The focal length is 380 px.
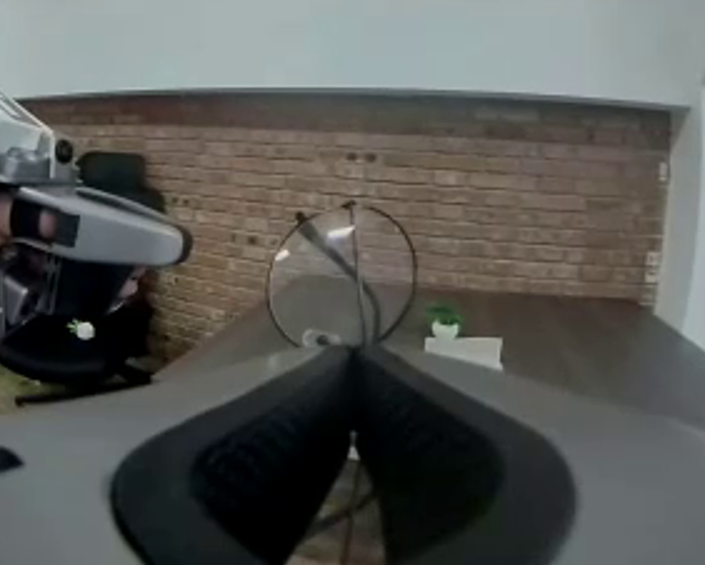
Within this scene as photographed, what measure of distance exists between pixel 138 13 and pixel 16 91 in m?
1.060

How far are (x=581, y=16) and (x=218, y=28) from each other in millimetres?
1278

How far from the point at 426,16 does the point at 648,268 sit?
1.140 meters

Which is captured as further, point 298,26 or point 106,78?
point 106,78

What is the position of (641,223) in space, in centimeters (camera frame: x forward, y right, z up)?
(109.0, 97.1, 13.9)

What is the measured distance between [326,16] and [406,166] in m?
0.590

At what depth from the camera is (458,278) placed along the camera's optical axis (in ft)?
4.253

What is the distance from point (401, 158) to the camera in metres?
1.236

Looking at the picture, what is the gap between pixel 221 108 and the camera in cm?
136.1

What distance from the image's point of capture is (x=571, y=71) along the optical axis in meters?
0.905

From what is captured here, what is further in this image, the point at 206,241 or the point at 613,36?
the point at 206,241

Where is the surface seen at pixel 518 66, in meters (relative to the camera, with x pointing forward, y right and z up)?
(0.941, 0.510, 0.619)

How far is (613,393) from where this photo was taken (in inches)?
26.36

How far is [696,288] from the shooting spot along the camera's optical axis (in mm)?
935

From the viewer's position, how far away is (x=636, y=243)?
1112 millimetres

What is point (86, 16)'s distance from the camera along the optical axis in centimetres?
128.5

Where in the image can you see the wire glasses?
(341, 268)

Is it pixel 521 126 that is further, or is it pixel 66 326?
pixel 66 326
